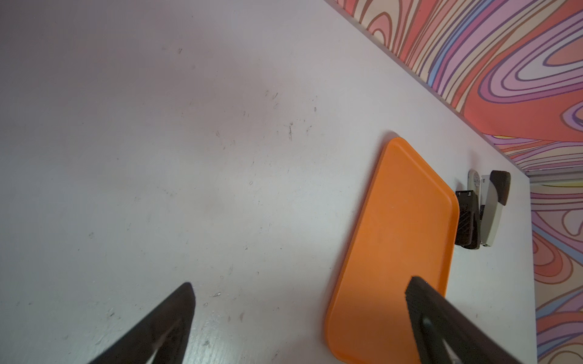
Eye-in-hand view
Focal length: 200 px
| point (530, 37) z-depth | 33.1 centimetres |
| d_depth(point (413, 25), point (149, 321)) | 28.6 centimetres |
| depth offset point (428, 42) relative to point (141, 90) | 18.1 centimetres |
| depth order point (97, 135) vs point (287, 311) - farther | point (287, 311) |
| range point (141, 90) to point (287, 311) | 26.3 centimetres |
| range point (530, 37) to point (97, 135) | 60.4 centimetres |
